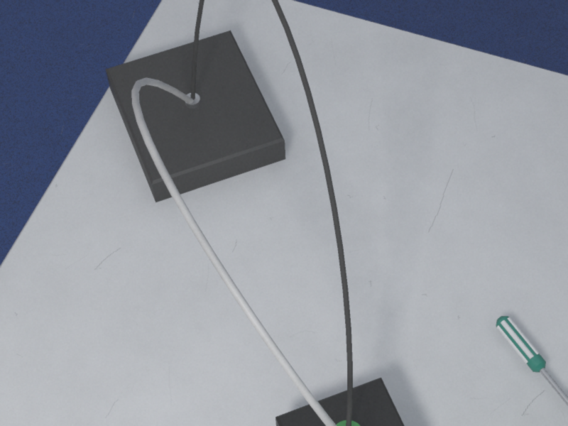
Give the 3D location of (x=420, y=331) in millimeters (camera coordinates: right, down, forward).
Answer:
(103, 90, 902)

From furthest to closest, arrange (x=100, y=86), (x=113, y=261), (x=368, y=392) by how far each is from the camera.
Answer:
1. (x=100, y=86)
2. (x=113, y=261)
3. (x=368, y=392)

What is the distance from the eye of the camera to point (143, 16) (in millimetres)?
1982

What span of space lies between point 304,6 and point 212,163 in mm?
211

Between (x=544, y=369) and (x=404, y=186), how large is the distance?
193mm

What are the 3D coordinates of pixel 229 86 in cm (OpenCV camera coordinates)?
(-4.5, -10.5, 100.0)

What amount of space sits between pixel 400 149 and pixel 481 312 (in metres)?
0.16

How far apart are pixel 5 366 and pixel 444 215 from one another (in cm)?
36.1

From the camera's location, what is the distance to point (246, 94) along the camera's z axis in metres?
0.99

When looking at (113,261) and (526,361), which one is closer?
(526,361)

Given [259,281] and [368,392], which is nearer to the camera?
[368,392]

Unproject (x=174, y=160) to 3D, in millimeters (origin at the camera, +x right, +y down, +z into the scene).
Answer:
(-88, -42, 960)

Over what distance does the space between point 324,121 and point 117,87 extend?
0.18 m

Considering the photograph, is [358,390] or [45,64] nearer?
[358,390]

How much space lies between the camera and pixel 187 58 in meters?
1.02

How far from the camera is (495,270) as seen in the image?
93.0 cm

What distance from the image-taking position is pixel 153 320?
914mm

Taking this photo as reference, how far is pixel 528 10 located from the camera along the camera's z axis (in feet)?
6.45

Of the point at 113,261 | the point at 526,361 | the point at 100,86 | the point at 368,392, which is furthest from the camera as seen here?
the point at 100,86

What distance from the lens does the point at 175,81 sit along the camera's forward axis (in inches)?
39.57

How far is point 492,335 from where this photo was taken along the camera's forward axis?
2.949 ft

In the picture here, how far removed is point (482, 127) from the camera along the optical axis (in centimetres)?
100.6

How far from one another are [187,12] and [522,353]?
440mm
